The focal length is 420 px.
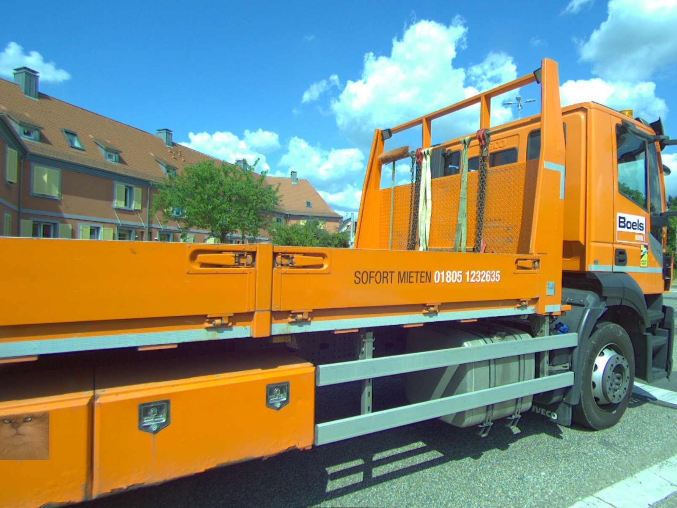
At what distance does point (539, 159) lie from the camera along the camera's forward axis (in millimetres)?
3127

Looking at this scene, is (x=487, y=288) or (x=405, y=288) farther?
(x=487, y=288)

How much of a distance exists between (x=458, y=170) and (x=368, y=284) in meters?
3.09

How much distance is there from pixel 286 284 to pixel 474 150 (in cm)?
273

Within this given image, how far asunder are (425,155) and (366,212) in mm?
1094

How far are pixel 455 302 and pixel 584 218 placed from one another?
5.97 feet

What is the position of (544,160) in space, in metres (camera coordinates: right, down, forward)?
(1.59, -0.69, 3.19)

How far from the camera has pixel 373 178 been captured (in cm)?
523

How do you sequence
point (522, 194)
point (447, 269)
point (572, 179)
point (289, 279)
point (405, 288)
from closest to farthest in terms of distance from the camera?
point (289, 279), point (405, 288), point (447, 269), point (522, 194), point (572, 179)

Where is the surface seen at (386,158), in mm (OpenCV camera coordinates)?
(599, -1119, 5083)

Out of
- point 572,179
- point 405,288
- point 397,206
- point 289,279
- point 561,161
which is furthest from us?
point 397,206

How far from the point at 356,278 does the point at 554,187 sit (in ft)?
6.54

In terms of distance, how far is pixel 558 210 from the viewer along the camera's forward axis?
3.76m

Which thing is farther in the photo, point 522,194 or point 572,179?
point 572,179

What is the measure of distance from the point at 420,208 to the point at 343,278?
2.53m

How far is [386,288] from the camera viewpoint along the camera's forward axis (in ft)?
7.61

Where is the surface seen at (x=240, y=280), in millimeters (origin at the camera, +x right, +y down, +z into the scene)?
(-422, 109, 1806)

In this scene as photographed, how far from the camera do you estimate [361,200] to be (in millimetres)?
5211

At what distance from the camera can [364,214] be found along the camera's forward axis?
5.25 metres

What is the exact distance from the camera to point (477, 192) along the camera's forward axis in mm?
3840

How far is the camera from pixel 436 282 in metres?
2.50

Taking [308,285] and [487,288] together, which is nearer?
[308,285]

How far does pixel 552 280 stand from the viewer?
13.6ft
